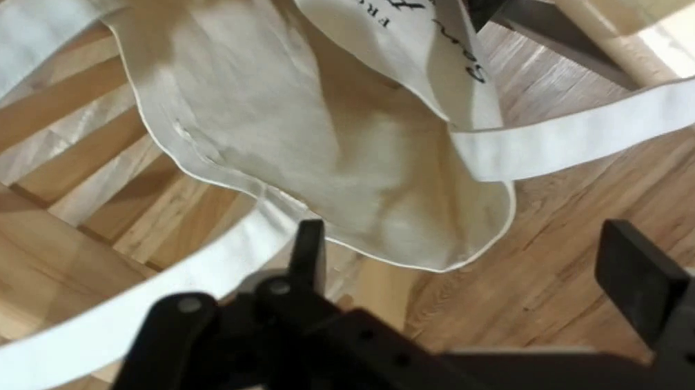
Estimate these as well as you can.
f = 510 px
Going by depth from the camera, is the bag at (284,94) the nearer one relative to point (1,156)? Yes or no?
No
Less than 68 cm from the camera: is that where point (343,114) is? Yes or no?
Yes
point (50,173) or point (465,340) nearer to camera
Point (50,173)
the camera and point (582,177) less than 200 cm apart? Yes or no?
Yes
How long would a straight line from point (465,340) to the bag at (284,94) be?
Roughly 107.6 cm
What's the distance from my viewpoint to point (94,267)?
Roughly 31.3 cm
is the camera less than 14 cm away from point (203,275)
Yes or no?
No
